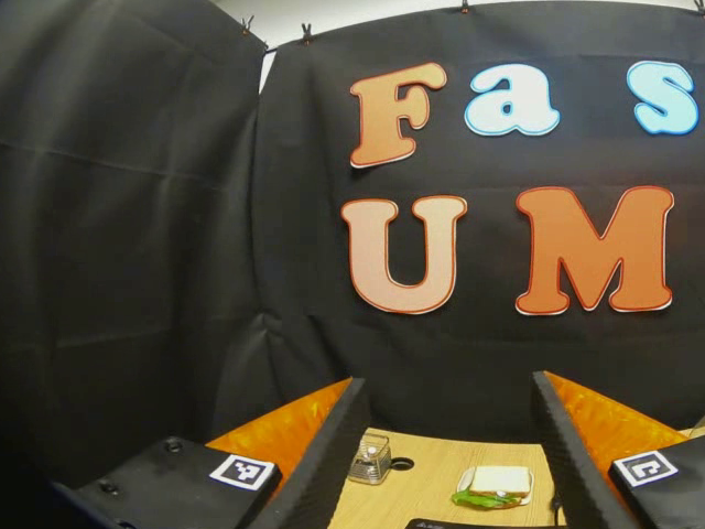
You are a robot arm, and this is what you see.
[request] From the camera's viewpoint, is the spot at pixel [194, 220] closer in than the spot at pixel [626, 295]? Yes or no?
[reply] No
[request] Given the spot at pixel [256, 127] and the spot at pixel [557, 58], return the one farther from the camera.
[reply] Probably the spot at pixel [256, 127].
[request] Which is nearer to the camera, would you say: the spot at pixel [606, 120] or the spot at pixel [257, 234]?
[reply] The spot at pixel [606, 120] is nearer.
